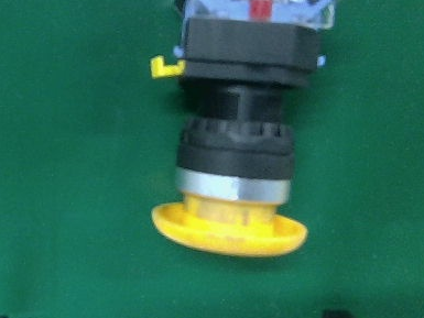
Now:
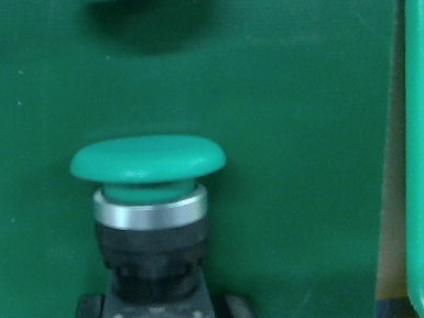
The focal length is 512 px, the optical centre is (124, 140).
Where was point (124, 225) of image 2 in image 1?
moved
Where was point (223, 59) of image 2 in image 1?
out of view
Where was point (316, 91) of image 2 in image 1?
out of view
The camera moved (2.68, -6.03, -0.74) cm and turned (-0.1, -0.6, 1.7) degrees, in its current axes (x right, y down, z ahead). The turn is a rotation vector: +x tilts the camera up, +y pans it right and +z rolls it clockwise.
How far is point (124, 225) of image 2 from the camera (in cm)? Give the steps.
Same point in image 1: it moved, so can't triangulate
Depth by eye ≈ 12.4 cm
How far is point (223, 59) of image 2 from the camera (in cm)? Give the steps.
Same point in image 1: out of view, so can't triangulate
Depth by eye ≈ 13.8 cm
